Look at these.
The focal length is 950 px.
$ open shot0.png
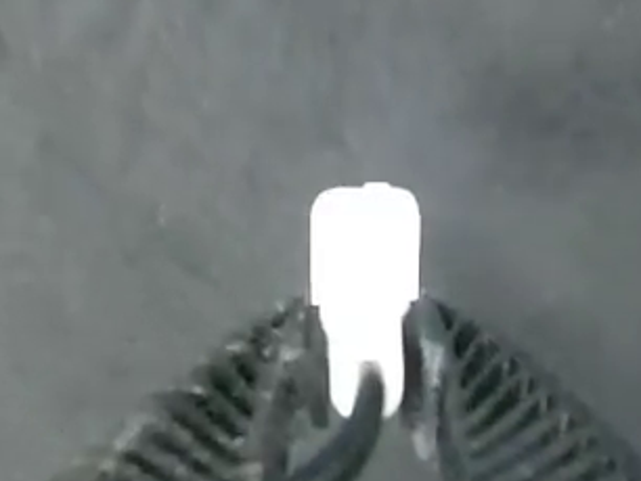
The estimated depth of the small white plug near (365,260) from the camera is 13.1 centimeters.
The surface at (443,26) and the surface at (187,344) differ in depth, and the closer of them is the surface at (443,26).
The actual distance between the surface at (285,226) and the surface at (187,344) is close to 3.1 centimeters.
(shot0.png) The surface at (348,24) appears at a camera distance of 16.1 centimeters.
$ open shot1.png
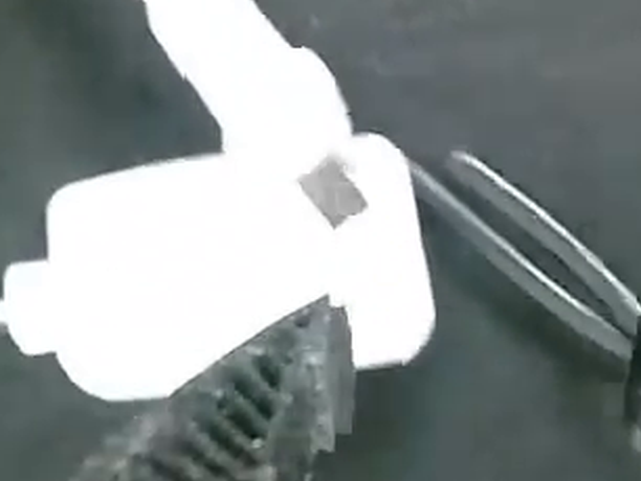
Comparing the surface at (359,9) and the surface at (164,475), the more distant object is the surface at (359,9).
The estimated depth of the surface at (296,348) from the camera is 12.1 centimeters.
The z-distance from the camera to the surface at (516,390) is 17.0 centimeters.
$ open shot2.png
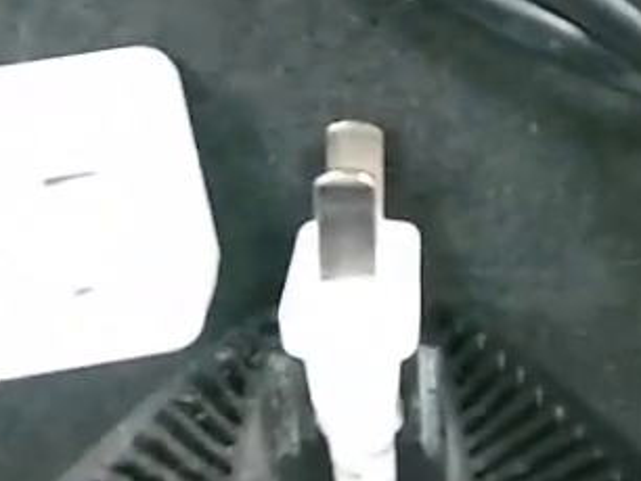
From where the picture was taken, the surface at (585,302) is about 12.3 centimeters away.
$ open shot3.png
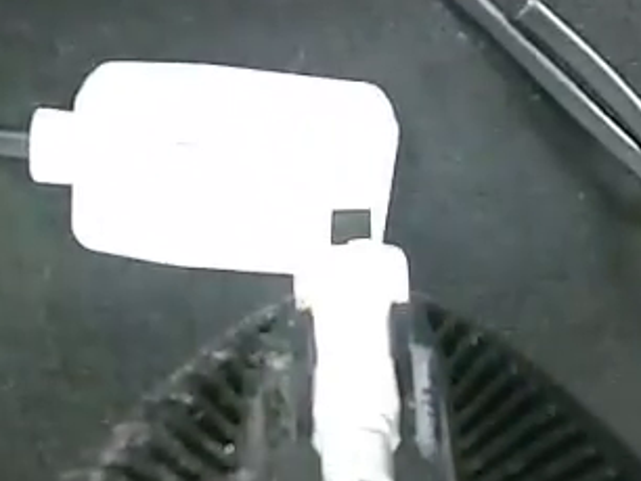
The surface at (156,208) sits 15.5 centimeters from the camera.
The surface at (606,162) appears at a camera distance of 17.3 centimeters.
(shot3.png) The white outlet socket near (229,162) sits 15.2 centimeters from the camera.
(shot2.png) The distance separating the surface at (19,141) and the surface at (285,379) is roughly 4.2 centimeters.
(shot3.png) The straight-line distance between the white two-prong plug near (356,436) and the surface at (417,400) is 0.9 centimeters.
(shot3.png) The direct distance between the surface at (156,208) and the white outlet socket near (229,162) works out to 1.4 centimeters.
